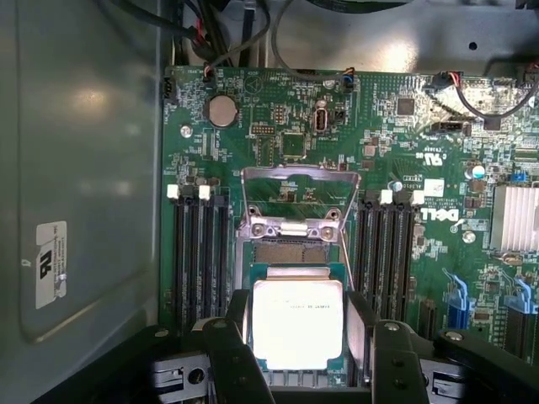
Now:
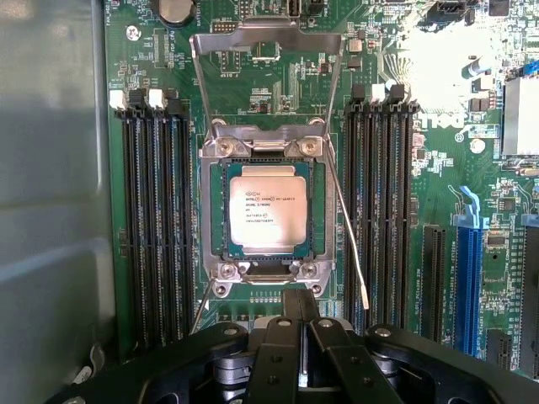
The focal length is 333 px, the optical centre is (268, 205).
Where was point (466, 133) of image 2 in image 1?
[459, 225]
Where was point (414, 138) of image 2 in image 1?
[415, 228]
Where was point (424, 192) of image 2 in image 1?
[421, 272]
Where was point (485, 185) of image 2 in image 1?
[474, 270]
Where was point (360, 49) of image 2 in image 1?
[373, 153]
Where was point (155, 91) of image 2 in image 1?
[204, 187]
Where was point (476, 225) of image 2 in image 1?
[463, 308]
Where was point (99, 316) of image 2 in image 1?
hidden
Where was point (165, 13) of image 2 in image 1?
[214, 118]
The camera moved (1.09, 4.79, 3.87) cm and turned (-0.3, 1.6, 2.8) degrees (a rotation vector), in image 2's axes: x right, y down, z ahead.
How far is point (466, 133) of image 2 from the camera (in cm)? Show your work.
Match in image 1: (459, 225)
Lens distortion: small
Without the rotation = (459, 225) rotated by (0.3, -1.6, -2.8) degrees = (447, 214)
Parallax in y = 214 - 133 = 81 px
Pixels from centre = 214 - 205 = 9 px
Depth = (focal length · move down - pixels from centre · move ahead) / parallax = (333 · 4.79 - 9 · 3.87) / 81 = (1595.07 - 34.83) / 81 = 1560.24 / 81 = 19.3 cm
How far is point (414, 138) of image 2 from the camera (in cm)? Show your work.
Match in image 1: (415, 228)
Lens distortion: small
Without the rotation = (415, 228) rotated by (0.3, -1.6, -2.8) degrees = (405, 219)
Parallax in y = 219 - 138 = 81 px
Pixels from centre = 219 - 205 = 14 px
Depth = (focal length · move down - pixels from centre · move ahead) / parallax = (333 · 4.79 - 14 · 3.87) / 81 = (1595.07 - 54.18) / 81 = 1540.89 / 81 = 19.0 cm
